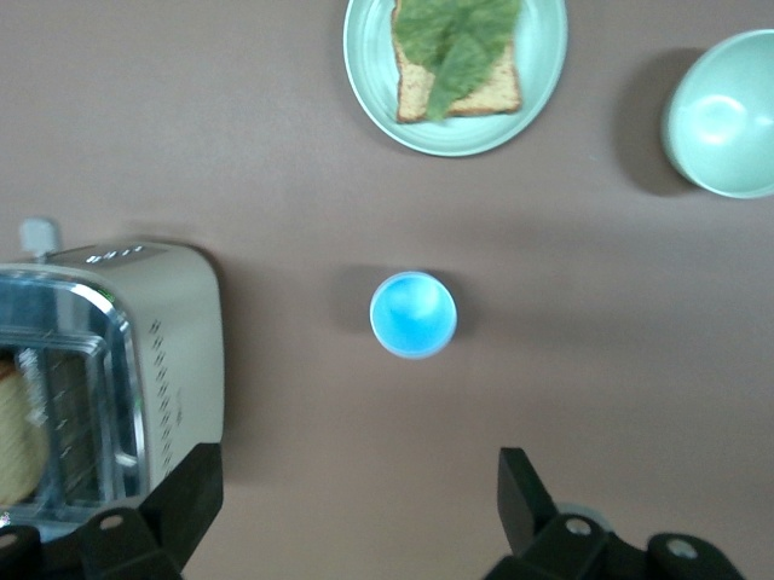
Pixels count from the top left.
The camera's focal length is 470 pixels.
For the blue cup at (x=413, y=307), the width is 84 mm.
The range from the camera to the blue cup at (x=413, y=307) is 496 mm.
